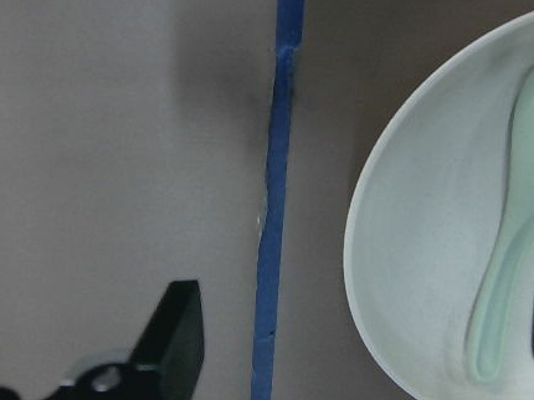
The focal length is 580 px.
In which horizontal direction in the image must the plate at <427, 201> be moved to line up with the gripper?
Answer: left
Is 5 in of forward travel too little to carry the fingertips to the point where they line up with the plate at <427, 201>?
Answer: no
